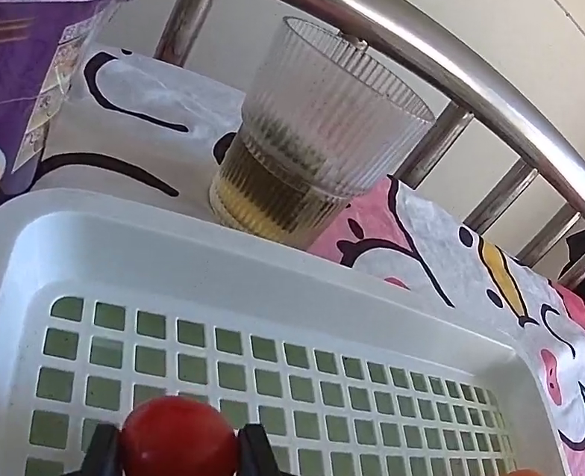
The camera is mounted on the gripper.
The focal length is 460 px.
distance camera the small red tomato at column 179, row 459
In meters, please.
about 0.100 m
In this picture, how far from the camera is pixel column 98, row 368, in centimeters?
about 13.4 cm
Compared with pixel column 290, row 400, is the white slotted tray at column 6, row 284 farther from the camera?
no
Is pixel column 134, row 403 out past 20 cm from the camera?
no
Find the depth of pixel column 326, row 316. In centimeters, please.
about 19.9 cm
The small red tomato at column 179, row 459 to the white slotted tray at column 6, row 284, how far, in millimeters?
about 70 mm
